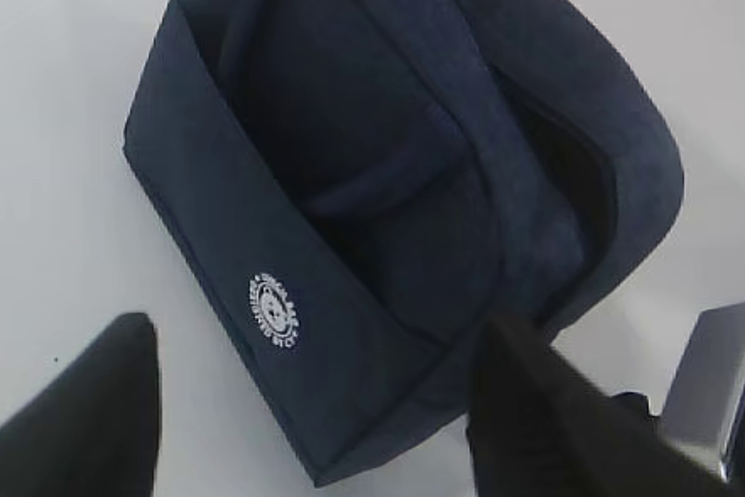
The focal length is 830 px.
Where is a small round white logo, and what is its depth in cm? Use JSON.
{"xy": [276, 315], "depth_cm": 35.8}
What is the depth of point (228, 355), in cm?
40.9
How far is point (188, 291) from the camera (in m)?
0.424
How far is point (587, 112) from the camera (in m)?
0.301
